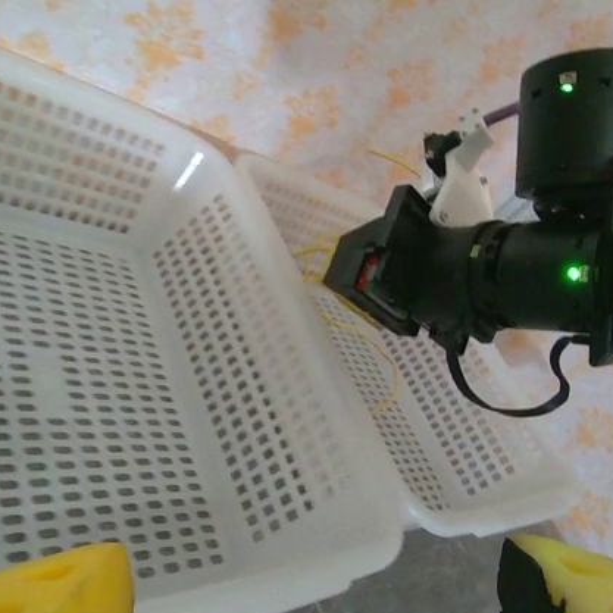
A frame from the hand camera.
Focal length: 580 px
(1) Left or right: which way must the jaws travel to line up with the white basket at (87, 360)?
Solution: left
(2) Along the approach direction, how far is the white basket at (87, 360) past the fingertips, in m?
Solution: 0.263
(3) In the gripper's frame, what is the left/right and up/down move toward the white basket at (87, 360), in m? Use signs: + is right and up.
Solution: [-0.148, -0.095]
